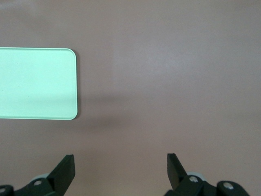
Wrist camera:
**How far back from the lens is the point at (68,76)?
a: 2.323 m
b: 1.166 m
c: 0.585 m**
c

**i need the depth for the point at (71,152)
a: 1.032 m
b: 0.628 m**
b

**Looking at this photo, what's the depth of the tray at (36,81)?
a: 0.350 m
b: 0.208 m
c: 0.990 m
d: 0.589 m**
d

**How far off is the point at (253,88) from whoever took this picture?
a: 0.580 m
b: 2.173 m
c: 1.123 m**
a

